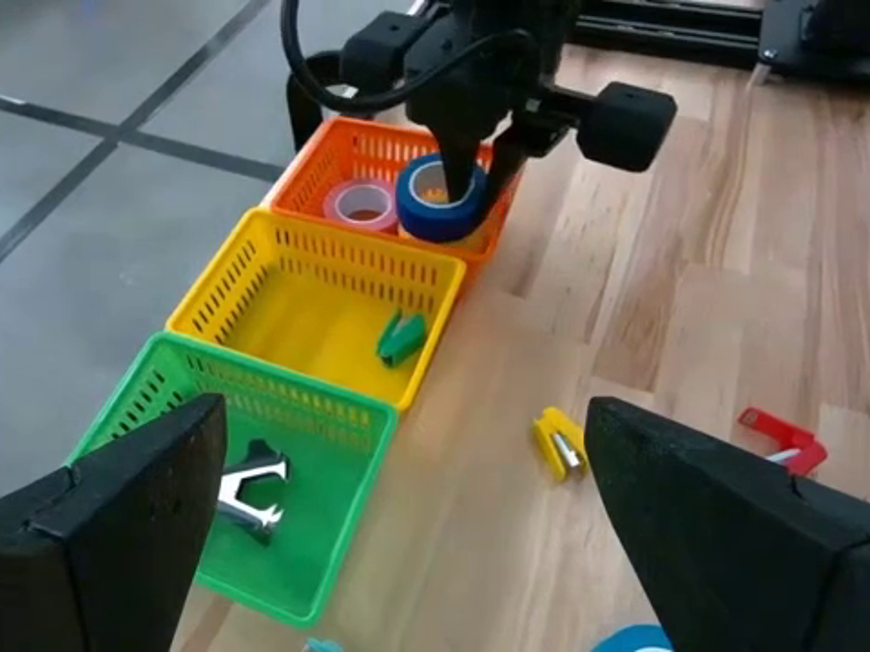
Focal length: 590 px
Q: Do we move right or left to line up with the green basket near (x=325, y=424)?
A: left
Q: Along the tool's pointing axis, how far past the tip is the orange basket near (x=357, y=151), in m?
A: 0.384
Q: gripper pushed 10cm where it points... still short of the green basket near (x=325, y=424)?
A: Yes.
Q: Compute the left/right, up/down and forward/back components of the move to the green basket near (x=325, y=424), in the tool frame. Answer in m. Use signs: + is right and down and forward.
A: [-0.028, 0.111, 0.204]
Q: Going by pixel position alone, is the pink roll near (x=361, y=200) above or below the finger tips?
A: Above.
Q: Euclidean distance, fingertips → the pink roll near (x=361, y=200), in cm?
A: 35.8
